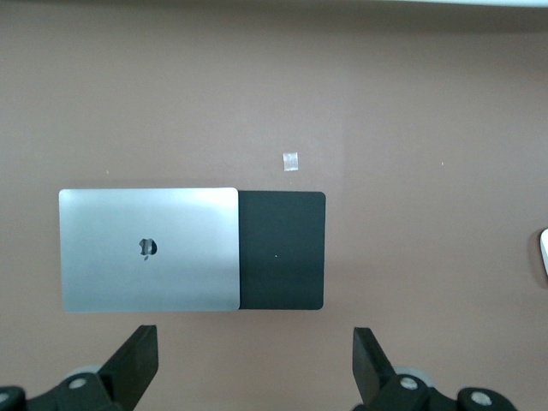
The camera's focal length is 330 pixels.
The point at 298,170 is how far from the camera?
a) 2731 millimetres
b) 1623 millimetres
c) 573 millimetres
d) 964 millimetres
c
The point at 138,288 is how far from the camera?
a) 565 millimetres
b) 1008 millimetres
a
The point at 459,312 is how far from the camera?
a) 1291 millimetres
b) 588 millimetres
b
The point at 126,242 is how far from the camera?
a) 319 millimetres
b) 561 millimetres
b
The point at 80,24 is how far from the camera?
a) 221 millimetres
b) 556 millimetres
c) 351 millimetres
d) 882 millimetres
b
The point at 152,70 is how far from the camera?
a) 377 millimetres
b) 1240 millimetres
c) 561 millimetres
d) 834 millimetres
c
